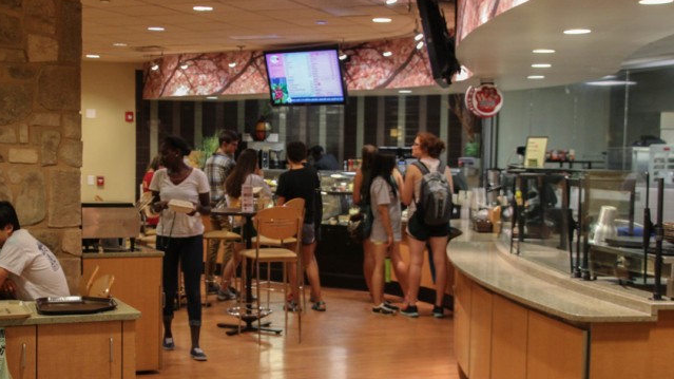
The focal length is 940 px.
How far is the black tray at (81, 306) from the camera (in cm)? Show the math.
Endpoints: (35, 306), (116, 303)
Real span ≈ 34.8 cm
Span in pixels = sqrt((116 - 35)^2 + (306 - 303)^2) = 81 px
Distance = focal length * real span / span in pixels = 940 * 34.8 / 81 = 403.9 cm
